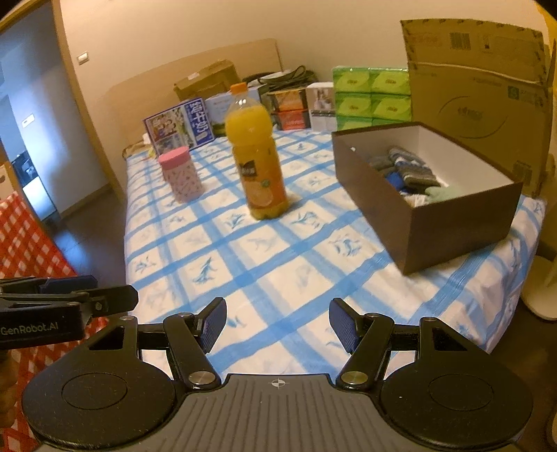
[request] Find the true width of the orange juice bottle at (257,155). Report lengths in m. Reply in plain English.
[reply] The orange juice bottle at (257,155) is approximately 0.083 meters in width.
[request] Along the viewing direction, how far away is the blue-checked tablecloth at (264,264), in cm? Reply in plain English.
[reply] The distance between the lens and the blue-checked tablecloth at (264,264) is 43.7 centimeters.
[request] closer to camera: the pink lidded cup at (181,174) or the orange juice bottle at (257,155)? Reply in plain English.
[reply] Out of the pink lidded cup at (181,174) and the orange juice bottle at (257,155), closest to the camera is the orange juice bottle.
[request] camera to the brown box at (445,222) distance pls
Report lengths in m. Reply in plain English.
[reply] The depth of the brown box at (445,222) is 0.296 meters.
